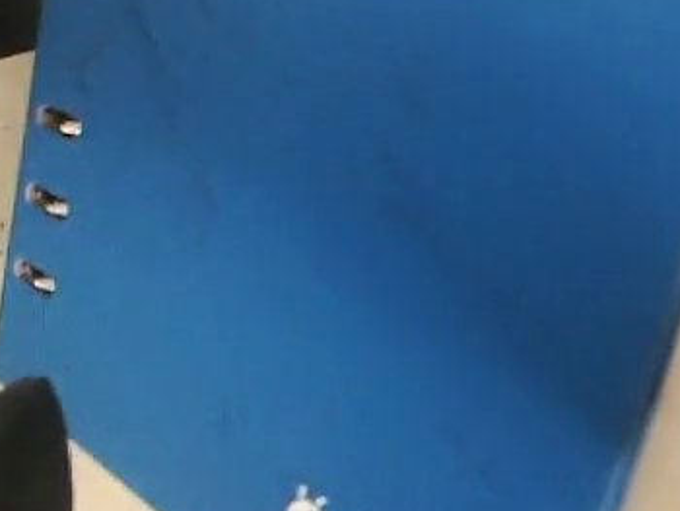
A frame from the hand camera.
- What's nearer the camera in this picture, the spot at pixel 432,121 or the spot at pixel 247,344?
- The spot at pixel 432,121
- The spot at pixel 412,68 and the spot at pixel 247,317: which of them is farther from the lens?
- The spot at pixel 247,317
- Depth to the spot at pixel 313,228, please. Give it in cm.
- 15.3 cm
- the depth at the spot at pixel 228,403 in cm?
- 17.1 cm
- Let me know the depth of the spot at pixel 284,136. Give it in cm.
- 15.4 cm
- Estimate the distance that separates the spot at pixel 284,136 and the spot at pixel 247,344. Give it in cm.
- 3.7 cm
